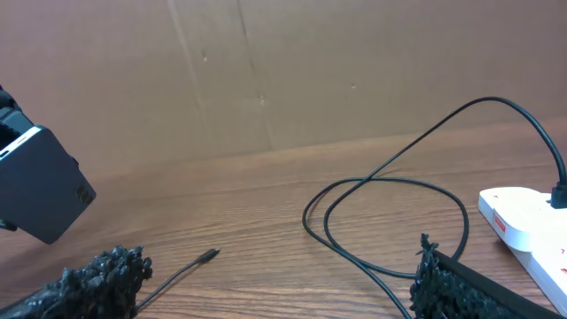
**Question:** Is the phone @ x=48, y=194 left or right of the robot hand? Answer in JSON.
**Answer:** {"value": "left"}

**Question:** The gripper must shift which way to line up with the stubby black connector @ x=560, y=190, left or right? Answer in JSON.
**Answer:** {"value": "right"}

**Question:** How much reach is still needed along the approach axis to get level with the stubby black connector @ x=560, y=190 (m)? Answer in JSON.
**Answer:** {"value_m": 0.160}

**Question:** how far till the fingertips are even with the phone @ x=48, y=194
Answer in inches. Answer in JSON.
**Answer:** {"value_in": 6.9}

